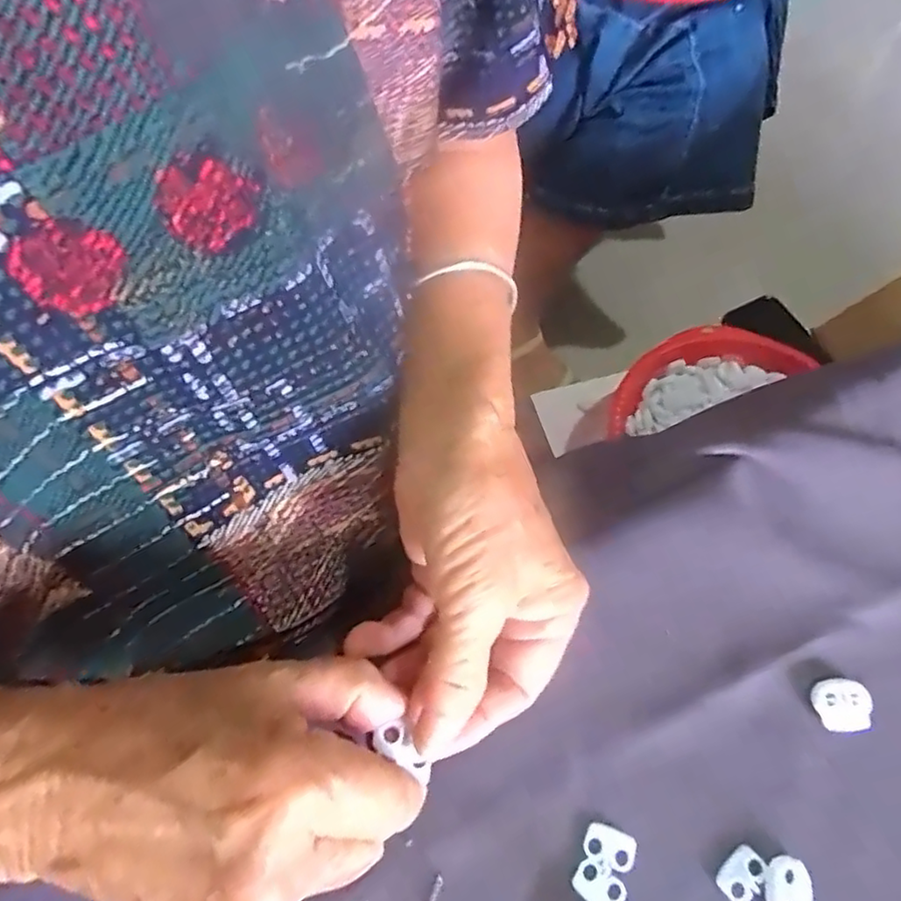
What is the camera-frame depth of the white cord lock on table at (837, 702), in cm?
25.5
